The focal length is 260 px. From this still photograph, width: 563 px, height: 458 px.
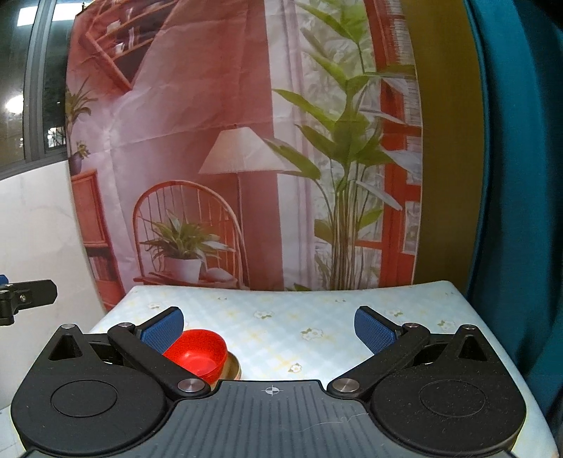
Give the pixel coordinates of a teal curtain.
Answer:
(520, 175)

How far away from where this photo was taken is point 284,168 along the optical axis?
67.1cm

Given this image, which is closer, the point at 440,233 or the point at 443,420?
the point at 443,420

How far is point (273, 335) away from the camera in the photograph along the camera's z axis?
53.9 centimetres

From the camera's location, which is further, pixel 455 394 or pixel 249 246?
pixel 249 246

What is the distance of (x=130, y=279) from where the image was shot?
93.8 cm

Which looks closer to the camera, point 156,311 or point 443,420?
point 443,420

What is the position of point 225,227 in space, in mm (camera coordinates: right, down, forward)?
(-127, -59, 768)

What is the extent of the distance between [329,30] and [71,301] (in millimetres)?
1423

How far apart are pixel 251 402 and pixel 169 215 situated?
81.6cm

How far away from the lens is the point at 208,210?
0.759 m

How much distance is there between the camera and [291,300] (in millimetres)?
668

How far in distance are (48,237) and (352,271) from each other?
119.5 cm

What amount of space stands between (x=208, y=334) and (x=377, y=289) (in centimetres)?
47.3

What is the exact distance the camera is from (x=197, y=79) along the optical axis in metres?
0.622

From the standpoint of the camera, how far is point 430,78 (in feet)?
1.607

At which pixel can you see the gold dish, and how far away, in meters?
(233, 368), 0.410 meters

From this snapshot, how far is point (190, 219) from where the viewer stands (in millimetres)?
782

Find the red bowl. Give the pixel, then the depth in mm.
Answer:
[199, 352], 449 mm

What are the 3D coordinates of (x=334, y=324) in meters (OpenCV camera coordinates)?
(0.146, 0.171, 0.552)
